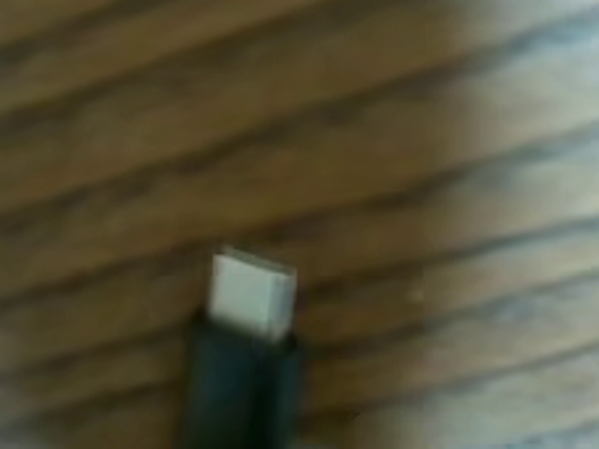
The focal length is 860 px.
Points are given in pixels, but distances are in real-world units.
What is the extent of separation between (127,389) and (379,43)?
0.147ft

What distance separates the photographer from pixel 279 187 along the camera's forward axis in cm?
8.6

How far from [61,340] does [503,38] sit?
0.178 feet

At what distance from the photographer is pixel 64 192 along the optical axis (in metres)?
0.09

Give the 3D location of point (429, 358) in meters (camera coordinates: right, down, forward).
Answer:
(0.014, 0.014, 0.091)

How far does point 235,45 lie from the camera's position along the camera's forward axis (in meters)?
0.08

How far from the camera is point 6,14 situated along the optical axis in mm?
80

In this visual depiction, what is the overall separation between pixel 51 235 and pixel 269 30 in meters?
0.03

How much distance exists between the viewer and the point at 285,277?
0.09m

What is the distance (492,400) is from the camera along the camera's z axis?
0.09 meters

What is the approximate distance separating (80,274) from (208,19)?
0.03 meters

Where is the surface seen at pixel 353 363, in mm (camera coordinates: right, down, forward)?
(6, 15, 91)

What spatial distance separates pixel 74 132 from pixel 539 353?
5.3cm

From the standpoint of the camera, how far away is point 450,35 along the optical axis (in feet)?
0.27

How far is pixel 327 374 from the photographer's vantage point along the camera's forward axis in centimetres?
9.1

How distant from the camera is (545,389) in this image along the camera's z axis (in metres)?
0.09

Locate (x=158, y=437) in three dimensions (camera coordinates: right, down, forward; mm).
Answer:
(-16, 23, 93)

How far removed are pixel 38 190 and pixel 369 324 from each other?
0.04 meters
